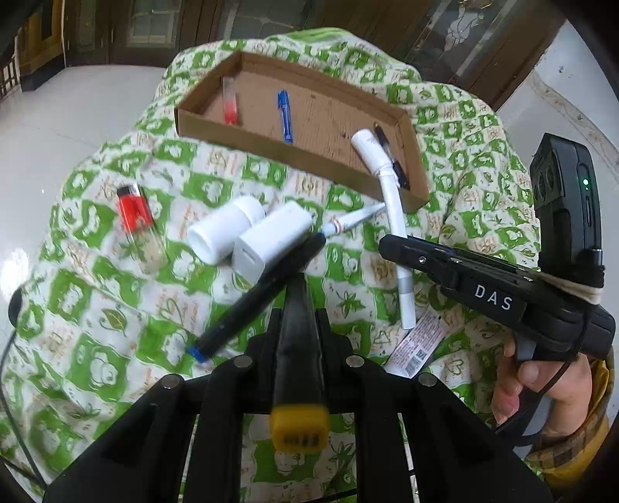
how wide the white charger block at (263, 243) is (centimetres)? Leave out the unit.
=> 2.7
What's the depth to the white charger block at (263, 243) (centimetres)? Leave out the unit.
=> 15.5
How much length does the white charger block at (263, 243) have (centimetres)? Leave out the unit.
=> 7.0
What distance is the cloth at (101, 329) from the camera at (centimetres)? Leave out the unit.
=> 11.5
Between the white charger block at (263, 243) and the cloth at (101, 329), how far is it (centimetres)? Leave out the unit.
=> 13.0
